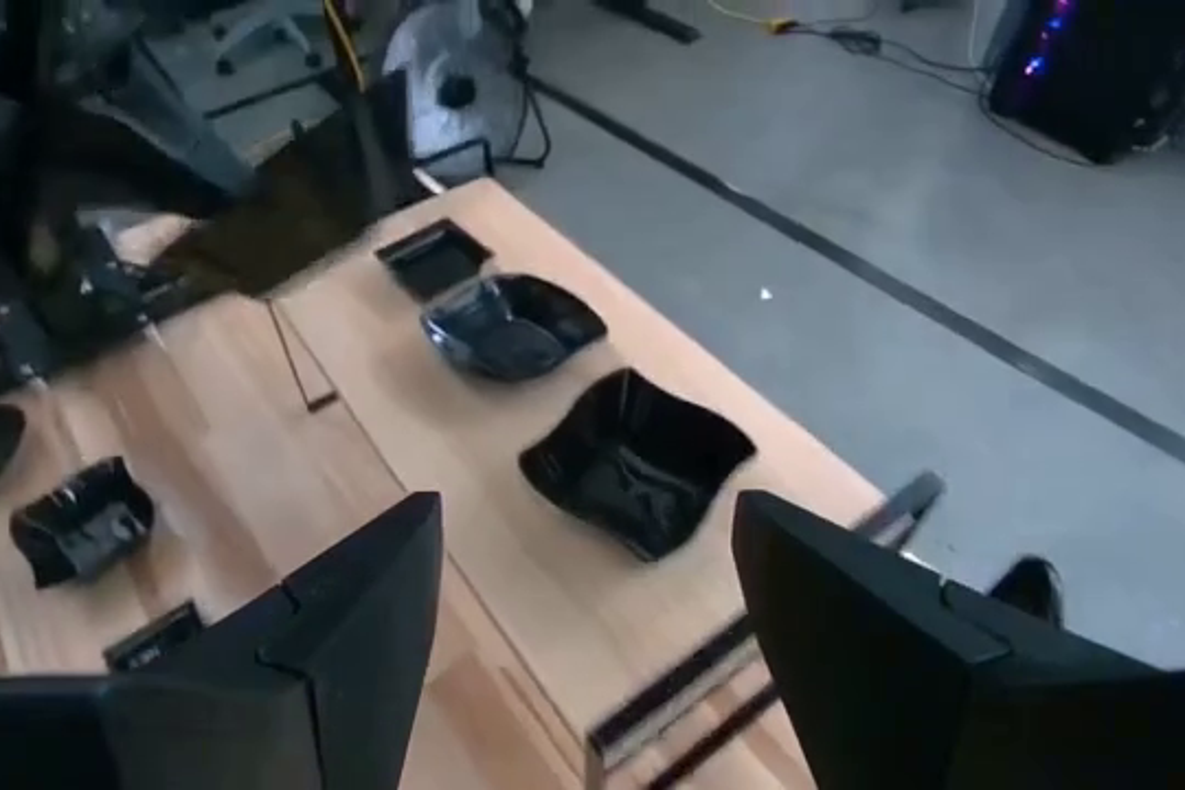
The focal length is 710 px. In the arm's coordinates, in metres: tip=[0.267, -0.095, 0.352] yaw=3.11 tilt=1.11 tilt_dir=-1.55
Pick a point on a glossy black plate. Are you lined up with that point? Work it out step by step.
Glossy black plate: at (633, 464)
Going straight down, the gripper lands: below the image
Offset right in the image ~ 0.020 m
Offset up in the image ~ 0.163 m
Image right, in the arm's axes = (cos(yaw), sin(yaw)) = (cos(3.11), sin(3.11)) = (-1.000, 0.032)
Image up, in the arm's axes = (-sin(yaw), cos(yaw)) = (-0.032, -1.000)
Move = offset right * image right + offset up * image up = 0.020 * (-1.000, 0.032) + 0.163 * (-0.032, -1.000) = (-0.025, -0.162) m
New position = tip + move = (0.267, -0.095) + (-0.025, -0.162) = (0.242, -0.257) m
Length of the move = sqrt((-0.025)**2 + (-0.162)**2) = 0.164 m
Lined up (within 0.02 m)? 0.164 >= 0.02, so no
